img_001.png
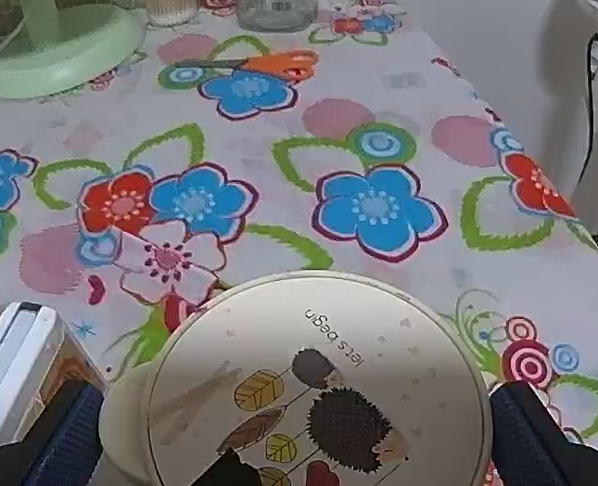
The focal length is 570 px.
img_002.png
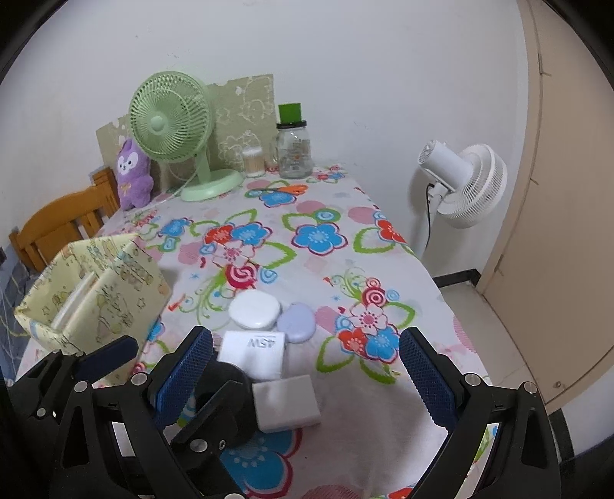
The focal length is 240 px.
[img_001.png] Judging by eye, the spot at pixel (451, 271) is 31.4 cm from the camera.
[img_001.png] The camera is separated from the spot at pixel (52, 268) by 32.6 cm.
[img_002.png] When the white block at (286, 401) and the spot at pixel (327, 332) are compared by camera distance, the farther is the spot at pixel (327, 332).
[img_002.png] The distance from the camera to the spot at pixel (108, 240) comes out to 22.4 cm.
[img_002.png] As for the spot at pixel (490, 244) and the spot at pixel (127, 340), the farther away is the spot at pixel (490, 244).
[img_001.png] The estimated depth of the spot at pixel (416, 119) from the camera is 41.7 cm.
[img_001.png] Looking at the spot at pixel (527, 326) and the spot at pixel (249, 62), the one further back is the spot at pixel (249, 62).
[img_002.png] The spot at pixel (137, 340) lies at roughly 20.2 cm from the camera.
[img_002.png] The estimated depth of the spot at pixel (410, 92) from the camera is 54.0 cm.
